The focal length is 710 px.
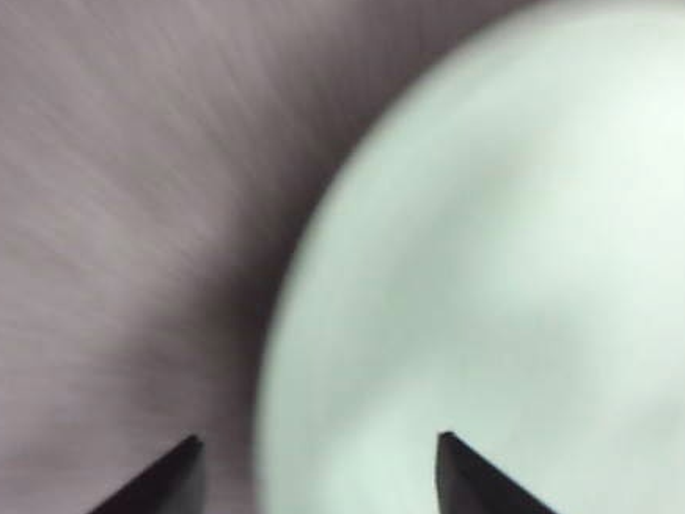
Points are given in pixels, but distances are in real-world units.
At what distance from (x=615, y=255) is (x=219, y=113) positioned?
108 mm

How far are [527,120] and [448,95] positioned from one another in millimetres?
30

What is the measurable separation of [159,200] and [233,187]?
0.017 m

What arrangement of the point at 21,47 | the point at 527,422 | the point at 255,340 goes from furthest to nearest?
the point at 527,422
the point at 255,340
the point at 21,47

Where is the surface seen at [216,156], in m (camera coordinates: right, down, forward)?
(-0.028, -0.022, 0.159)

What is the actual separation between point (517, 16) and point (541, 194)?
1.73 inches

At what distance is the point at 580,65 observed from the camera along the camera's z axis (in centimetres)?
16.9

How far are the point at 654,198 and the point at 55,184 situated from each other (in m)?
0.149

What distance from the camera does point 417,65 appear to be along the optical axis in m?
0.172

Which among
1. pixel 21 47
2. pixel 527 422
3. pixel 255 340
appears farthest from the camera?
pixel 527 422

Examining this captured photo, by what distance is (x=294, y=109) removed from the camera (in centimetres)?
16.3

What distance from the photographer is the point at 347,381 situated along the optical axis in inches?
6.53

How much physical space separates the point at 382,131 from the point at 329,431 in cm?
7.0

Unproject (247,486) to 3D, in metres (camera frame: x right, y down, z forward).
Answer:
(-0.023, 0.055, 0.168)

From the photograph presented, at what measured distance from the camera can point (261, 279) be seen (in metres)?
0.164

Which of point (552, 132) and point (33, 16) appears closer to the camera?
point (33, 16)

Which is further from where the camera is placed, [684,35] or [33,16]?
[684,35]

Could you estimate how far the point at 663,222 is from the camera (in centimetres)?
19.4

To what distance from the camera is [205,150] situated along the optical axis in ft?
0.517

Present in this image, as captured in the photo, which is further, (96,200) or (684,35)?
(684,35)

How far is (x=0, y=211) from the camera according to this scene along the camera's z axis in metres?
0.146

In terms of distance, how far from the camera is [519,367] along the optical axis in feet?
0.604

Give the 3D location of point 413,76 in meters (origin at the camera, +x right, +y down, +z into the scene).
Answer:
(0.017, -0.043, 0.172)
